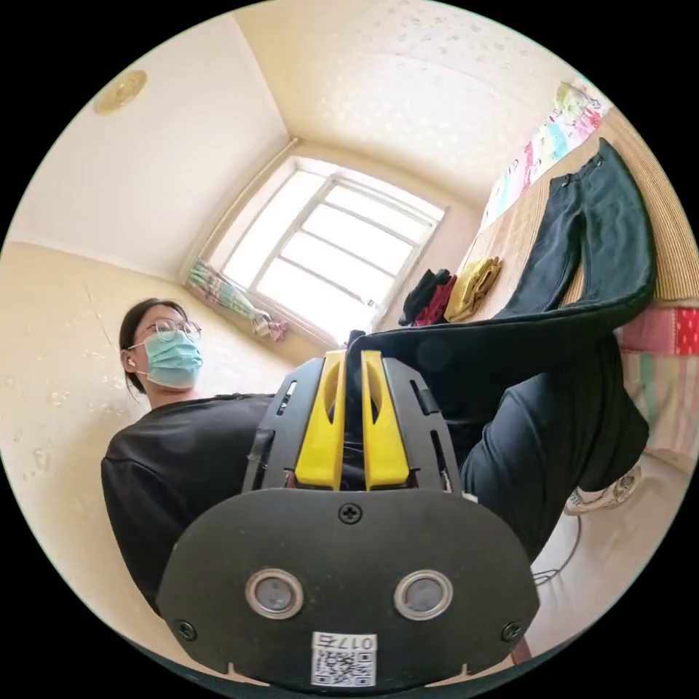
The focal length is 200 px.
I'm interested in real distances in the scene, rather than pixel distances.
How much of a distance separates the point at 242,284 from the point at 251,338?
0.812 m

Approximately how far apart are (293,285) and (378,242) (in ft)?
3.157

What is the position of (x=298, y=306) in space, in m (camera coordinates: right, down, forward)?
(-0.506, -0.504, 1.959)

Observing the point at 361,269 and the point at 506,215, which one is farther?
the point at 361,269

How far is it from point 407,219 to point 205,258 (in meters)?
2.306

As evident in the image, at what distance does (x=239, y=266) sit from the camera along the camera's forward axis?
6.854ft

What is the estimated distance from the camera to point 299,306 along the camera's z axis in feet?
6.421

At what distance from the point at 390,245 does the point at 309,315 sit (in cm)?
107.7

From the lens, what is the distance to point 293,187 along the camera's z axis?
6.460 ft

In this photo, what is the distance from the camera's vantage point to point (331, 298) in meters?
1.919

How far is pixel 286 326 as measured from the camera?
172.4cm

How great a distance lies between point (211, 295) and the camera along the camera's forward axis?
1794 mm

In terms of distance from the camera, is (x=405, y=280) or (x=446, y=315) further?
(x=405, y=280)

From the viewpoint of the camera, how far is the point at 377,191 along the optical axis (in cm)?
178.7

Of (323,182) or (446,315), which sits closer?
(446,315)

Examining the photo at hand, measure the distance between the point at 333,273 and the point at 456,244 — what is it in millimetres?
1217

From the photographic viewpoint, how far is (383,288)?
73.08 inches

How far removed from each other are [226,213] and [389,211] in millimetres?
1859

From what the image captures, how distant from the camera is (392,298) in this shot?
5.663ft

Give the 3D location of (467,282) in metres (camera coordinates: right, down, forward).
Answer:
(0.468, -0.293, 0.694)

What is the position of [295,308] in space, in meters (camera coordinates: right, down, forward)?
(-0.536, -0.491, 1.963)
